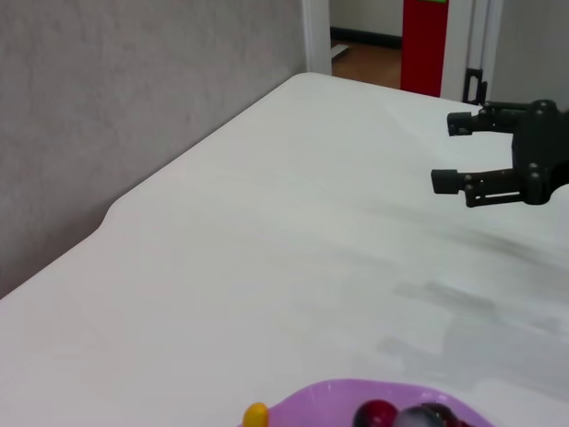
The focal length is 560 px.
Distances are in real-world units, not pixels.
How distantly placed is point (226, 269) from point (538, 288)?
0.929 ft

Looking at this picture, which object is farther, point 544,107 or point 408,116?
point 408,116

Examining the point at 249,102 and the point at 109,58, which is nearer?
the point at 109,58

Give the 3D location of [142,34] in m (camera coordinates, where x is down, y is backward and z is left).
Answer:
(-0.203, -0.642, 0.161)

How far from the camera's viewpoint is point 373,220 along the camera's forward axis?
58.9cm

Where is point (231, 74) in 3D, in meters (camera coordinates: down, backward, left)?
(-0.196, -0.790, 0.074)

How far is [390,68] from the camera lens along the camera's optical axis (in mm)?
2242

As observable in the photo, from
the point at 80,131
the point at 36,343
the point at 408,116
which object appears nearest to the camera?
the point at 36,343

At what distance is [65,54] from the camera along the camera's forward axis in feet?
1.868

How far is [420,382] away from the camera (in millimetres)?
430

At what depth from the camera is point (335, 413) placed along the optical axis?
41.2cm

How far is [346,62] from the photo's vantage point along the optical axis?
7.732ft

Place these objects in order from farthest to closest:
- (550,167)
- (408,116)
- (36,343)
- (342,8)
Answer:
(342,8), (408,116), (36,343), (550,167)

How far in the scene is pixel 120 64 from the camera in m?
0.627

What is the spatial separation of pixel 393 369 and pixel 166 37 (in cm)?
46.3

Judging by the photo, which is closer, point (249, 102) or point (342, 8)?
point (249, 102)

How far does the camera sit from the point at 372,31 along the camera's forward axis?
95.05 inches

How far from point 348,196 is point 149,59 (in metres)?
0.282

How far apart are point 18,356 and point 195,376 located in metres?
0.168

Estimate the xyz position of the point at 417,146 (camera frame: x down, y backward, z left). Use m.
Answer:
(-0.083, -0.694, -0.163)

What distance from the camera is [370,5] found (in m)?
2.365

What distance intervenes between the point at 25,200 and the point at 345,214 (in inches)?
13.07

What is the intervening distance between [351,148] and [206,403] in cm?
38.2
